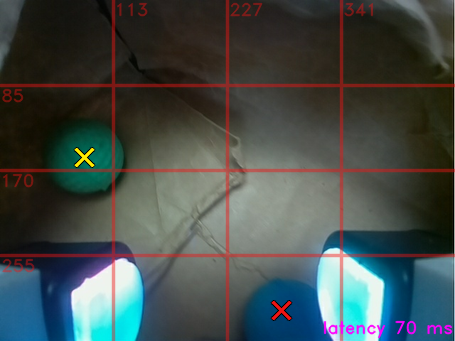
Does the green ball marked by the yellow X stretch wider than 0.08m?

No

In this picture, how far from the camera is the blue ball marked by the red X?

0.116m

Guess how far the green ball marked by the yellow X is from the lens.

0.113m

